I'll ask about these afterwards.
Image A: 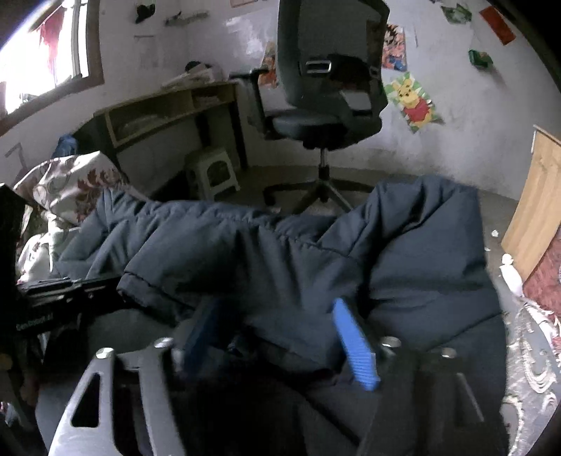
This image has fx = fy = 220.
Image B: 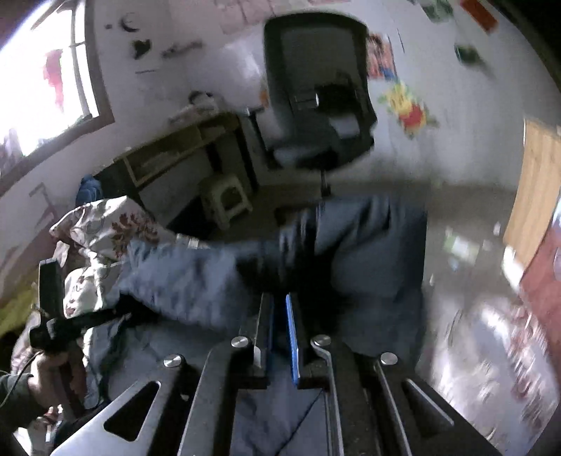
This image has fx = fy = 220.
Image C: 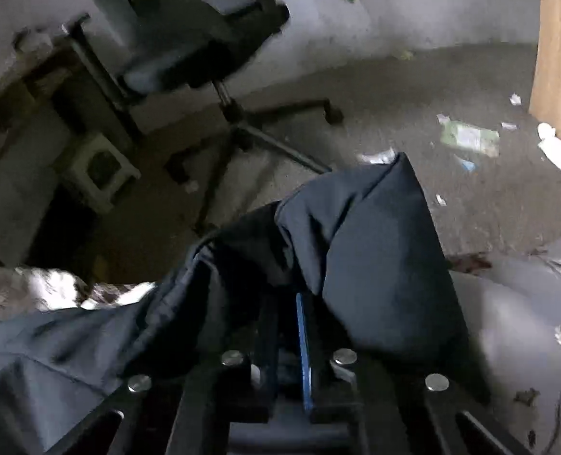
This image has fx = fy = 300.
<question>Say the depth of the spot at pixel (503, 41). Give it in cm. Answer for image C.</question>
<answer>About 114.1 cm.</answer>
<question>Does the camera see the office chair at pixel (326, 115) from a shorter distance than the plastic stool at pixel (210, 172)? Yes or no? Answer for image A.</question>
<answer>Yes.</answer>
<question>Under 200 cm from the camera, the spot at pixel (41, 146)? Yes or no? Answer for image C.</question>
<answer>Yes.</answer>
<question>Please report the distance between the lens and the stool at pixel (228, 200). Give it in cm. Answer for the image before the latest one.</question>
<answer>The depth is 140.2 cm.</answer>
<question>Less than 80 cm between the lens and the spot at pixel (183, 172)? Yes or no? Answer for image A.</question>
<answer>No.</answer>
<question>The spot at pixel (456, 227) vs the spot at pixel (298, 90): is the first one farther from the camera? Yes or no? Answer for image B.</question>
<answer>Yes.</answer>
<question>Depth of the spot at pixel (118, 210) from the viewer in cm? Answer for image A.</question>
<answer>Roughly 19.7 cm.</answer>
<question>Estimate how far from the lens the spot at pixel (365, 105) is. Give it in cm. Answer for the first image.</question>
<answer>Depth: 54.7 cm.</answer>
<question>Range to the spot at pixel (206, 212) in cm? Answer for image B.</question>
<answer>The spot at pixel (206, 212) sits about 144.3 cm away.</answer>
